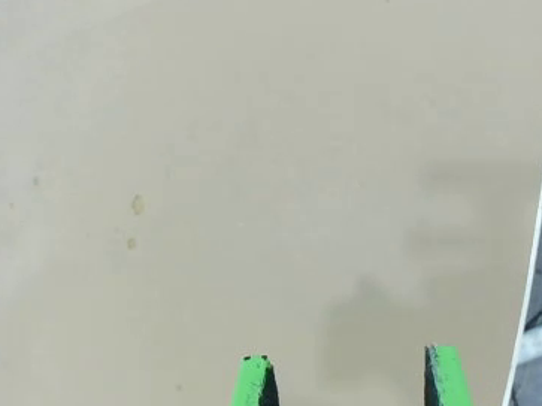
Please tell me the depth of pixel <170, 244> as seen from the camera. Report lengths in centimeters.
=> approximately 30.9 centimetres
Tell me the distance between pixel <139, 353> and pixel <269, 244>. Report lengths in centimeters.
=> approximately 10.6 centimetres
I'd like the distance from the camera to pixel <269, 244>. Report lengths in centimeters.
=> approximately 29.5 centimetres
Say the depth of pixel <139, 353>. Report lengths in centimeters.
=> approximately 31.4 centimetres
the camera and pixel <265, 344> less than 10 centimetres apart?
=> no
From where this photo was taken, how far away is pixel <335, 41>? Report lengths in centimeters.
=> approximately 28.7 centimetres
Compute the depth of pixel <188, 275> in camera coordinates. Report lengths in centimeters.
=> approximately 30.6 centimetres
what is distance of pixel <306, 297> to the camera
Report lengths in centimeters.
=> approximately 29.1 centimetres
